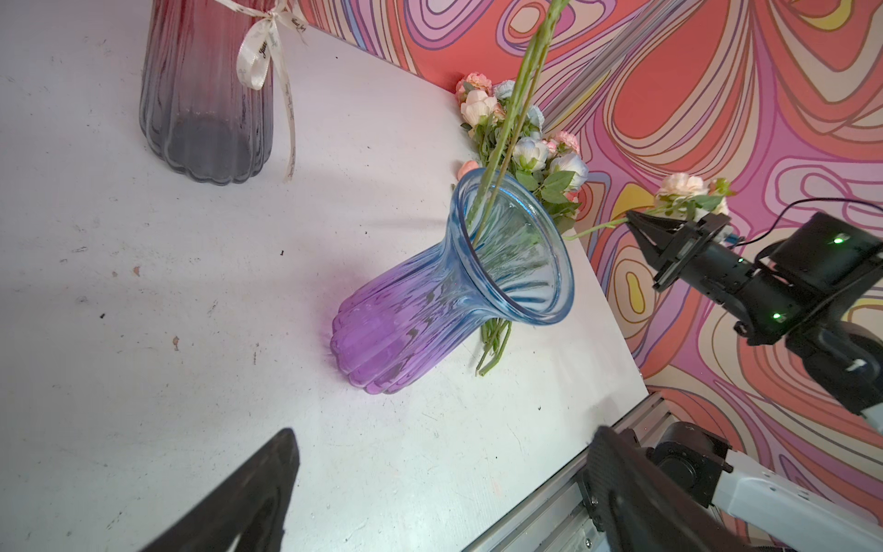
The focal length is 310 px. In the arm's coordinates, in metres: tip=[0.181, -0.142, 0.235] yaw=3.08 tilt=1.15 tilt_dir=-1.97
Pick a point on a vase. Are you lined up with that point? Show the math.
Vase: at (418, 309)
Where the gripper would land, going straight down: (273, 472)
Gap right in the image ≈ 0.043 m
Gap up in the image ≈ 0.091 m
Image right, in the arm's axes = (cos(yaw), sin(yaw)) = (cos(3.08), sin(3.08)) = (-0.998, 0.062)
Image up, in the arm's axes = (-sin(yaw), cos(yaw)) = (-0.062, -0.998)
Move = gap right × image right + gap up × image up = 0.043 × (-0.998, 0.062) + 0.091 × (-0.062, -0.998) = (-0.049, -0.088) m
New position = tip + move = (0.181, -0.142) + (-0.049, -0.088) = (0.132, -0.230) m
Distance to move = √((-0.049)² + (-0.088)²) = 0.101 m
Lined up (within 0.02 m)? 0.101 ≥ 0.02, so no
